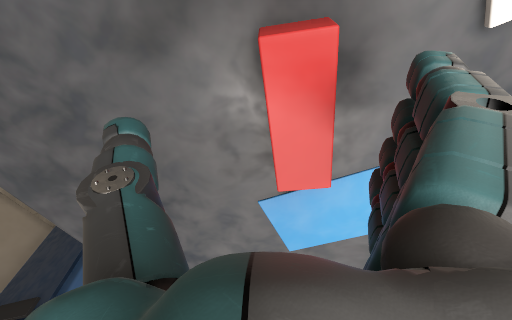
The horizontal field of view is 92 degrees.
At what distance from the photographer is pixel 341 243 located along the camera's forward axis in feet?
1.21

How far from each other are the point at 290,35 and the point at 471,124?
0.13m

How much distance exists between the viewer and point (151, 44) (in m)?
0.21

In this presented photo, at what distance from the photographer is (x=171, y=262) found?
86 mm

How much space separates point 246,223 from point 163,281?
273 millimetres

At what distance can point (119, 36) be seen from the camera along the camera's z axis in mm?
205

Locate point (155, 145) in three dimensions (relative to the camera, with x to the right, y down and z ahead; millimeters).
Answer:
(-109, -16, 271)

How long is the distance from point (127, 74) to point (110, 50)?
0.86 inches

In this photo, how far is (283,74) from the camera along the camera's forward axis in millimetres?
184

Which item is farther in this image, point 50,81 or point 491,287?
point 50,81

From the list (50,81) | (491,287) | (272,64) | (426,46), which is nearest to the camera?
(491,287)

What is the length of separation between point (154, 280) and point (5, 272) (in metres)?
2.25

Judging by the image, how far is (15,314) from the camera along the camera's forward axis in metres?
0.99

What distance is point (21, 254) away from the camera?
167.2cm

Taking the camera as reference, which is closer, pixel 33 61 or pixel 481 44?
pixel 481 44

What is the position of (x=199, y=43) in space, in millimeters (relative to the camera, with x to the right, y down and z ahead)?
(-47, -96, 206)

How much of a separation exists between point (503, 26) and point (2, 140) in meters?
0.48

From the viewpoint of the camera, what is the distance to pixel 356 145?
0.26 meters

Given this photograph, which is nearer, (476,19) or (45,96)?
(476,19)

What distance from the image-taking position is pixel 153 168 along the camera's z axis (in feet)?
0.45

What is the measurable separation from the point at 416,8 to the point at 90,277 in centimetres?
25.3

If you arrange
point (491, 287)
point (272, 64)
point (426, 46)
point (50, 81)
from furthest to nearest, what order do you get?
1. point (50, 81)
2. point (426, 46)
3. point (272, 64)
4. point (491, 287)

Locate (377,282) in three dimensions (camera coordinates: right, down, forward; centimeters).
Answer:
(1.8, 1.8, 3.6)
